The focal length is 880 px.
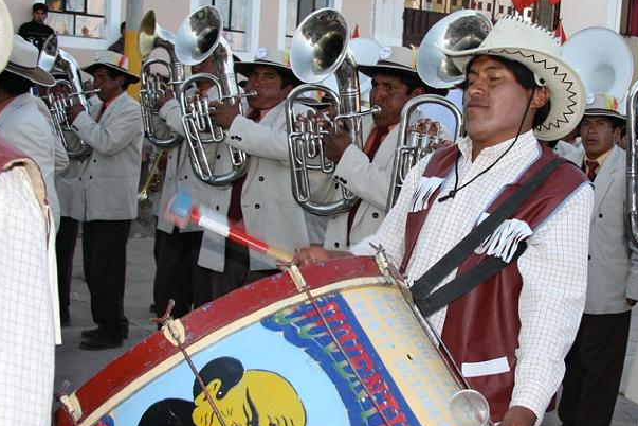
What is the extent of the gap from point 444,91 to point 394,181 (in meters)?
0.92

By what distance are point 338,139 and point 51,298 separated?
387 cm

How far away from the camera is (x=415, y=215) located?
9.33ft

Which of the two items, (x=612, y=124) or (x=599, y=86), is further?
(x=599, y=86)

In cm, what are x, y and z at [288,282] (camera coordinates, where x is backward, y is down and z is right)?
(-202, 16, -7)

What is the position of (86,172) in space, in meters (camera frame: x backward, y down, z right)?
(-6.89, -0.31, -1.78)

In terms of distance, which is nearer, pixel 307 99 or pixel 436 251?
pixel 436 251

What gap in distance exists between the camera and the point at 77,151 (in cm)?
726

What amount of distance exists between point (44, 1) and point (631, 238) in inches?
451

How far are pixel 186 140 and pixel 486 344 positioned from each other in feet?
13.7

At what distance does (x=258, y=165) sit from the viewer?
232 inches

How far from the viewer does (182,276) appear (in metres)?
6.54

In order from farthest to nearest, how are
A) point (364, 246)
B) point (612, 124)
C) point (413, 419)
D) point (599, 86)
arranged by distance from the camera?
point (599, 86), point (612, 124), point (364, 246), point (413, 419)

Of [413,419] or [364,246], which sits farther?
[364,246]

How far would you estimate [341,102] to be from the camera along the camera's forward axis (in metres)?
5.49

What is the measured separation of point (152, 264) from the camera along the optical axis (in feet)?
31.5

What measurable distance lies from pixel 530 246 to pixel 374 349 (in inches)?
27.7

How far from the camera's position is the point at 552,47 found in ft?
8.83

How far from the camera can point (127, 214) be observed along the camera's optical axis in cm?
682

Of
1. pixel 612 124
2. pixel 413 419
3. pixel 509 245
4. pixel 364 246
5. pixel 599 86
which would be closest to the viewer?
pixel 413 419

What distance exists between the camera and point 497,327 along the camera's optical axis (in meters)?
2.47

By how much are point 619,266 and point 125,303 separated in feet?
15.1

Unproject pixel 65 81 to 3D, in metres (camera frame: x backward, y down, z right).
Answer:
(-7.54, -1.11, -2.12)
